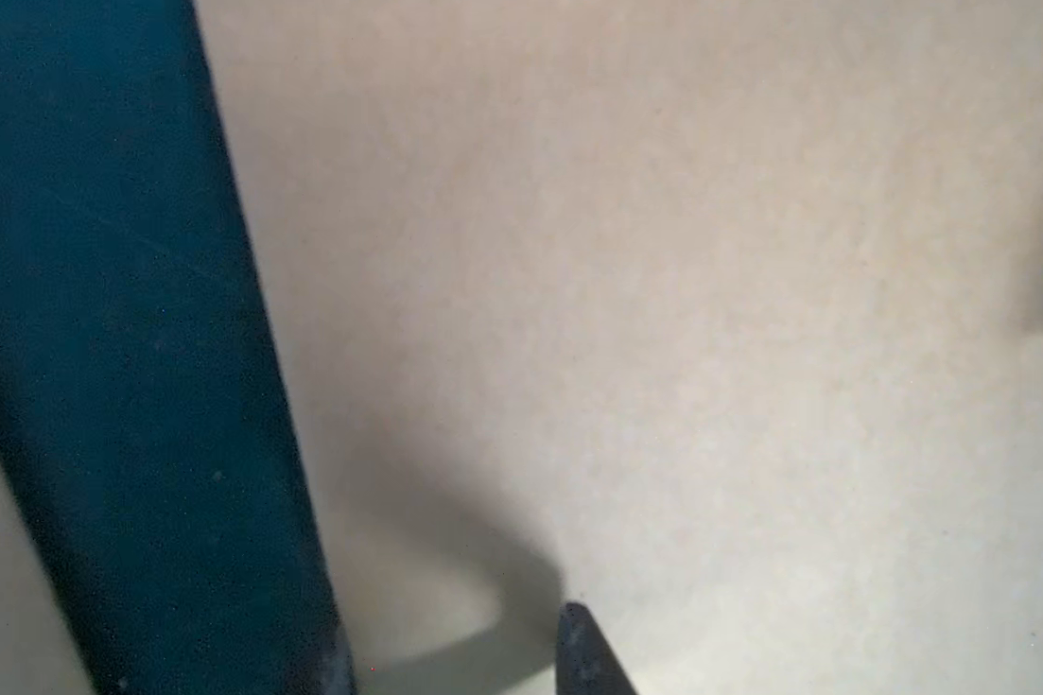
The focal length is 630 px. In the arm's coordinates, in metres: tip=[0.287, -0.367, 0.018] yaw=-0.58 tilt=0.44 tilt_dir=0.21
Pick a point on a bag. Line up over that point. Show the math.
Bag: pixel (686, 134)
Going straight down, the gripper lands at: (451, 613)
Gap right in the picture ≈ 0.034 m
Gap up in the picture ≈ 0.067 m
Picture right, in the arm's axes = (cos(yaw), sin(yaw)) = (cos(-0.58), sin(-0.58)) = (0.836, -0.548)
Picture up, in the arm's axes = (-sin(yaw), cos(yaw)) = (0.548, 0.836)
Move = gap right × picture right + gap up × picture up = 0.034 × (0.836, -0.548) + 0.067 × (0.548, 0.836) = (0.065, 0.037) m
New position = tip + move = (0.287, -0.367) + (0.065, 0.037) = (0.352, -0.330) m
Distance to move = √(0.065² + 0.037²) = 0.075 m
Already lined up (within 0.02 m)? 0.075 ≥ 0.02, so no
